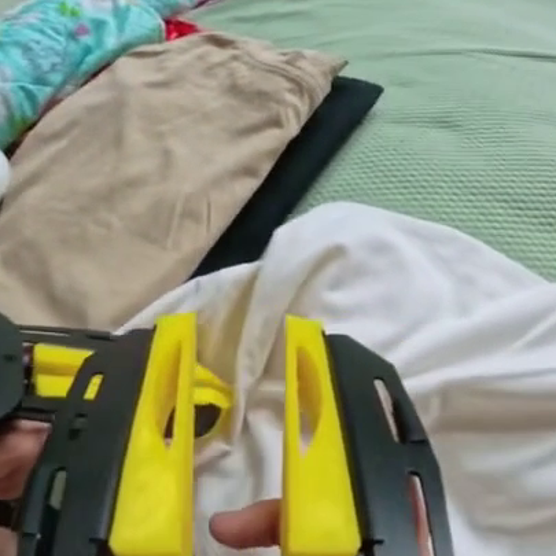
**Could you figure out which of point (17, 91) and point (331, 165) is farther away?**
point (17, 91)

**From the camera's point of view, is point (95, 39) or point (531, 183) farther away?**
point (95, 39)

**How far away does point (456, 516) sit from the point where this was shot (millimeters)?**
208

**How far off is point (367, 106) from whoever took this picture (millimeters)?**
419

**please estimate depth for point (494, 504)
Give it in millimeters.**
205

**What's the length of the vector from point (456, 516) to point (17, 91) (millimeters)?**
801

